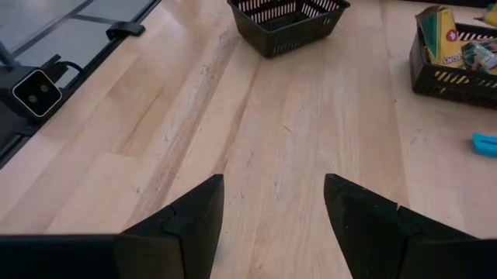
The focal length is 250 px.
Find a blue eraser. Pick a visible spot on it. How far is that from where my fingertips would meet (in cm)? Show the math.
Where the fingertips would meet: at (274, 184), depth ≈ 10.9 cm
Blue eraser: at (484, 142), depth ≈ 27.9 cm
Forward = object depth - fingertip depth = 27.9 - 10.9 = 17.0 cm
Right of the fingertips ≈ 25.0 cm
Down from the fingertips ≈ -1.7 cm
Straight-line distance = sqrt(forward^2 + right^2 + down^2) = sqrt(17.0^2 + 25.0^2 + (-1.7)^2) = 30.3 cm
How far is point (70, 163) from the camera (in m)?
0.270
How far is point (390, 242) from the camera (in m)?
0.064
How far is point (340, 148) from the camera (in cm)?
28.4
